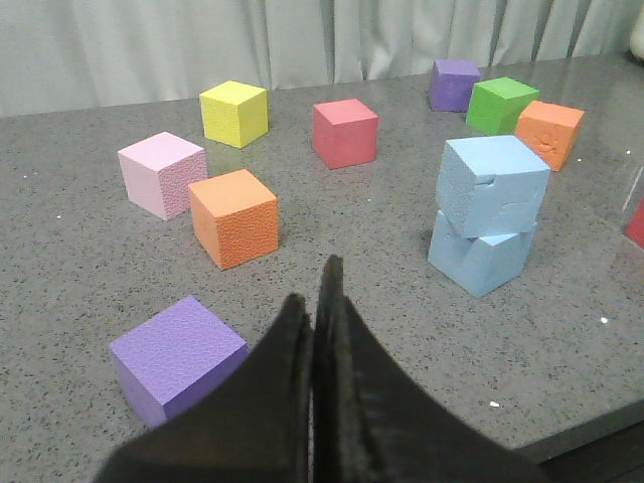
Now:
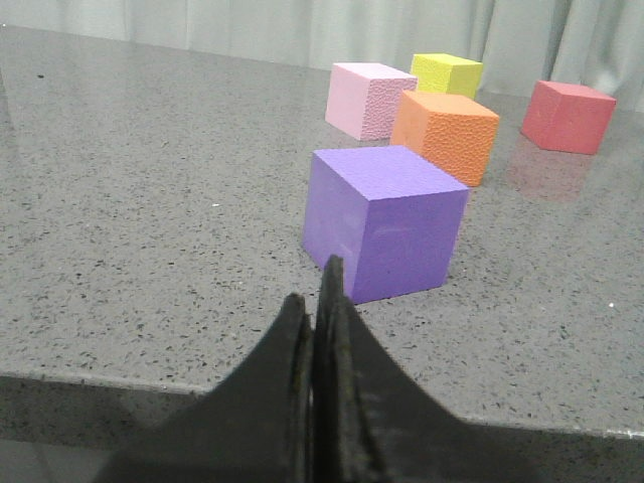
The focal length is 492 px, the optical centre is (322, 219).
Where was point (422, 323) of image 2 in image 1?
hidden
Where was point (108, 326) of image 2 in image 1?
out of view
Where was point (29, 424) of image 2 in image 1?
out of view
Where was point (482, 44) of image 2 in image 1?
[266, 47]
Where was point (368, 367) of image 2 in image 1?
on the gripper
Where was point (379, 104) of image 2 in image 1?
[175, 184]
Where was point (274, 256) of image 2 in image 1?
[105, 430]
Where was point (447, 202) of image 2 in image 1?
[230, 363]
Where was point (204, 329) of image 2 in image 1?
out of view
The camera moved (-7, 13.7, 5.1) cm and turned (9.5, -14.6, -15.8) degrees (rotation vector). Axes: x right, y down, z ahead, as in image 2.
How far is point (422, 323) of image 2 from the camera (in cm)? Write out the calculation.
Match in image 1: hidden, so can't triangulate
Estimated depth ≈ 23.9 cm
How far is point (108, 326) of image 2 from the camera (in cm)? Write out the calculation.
Match in image 1: out of view, so can't triangulate
Estimated depth ≈ 21.0 cm
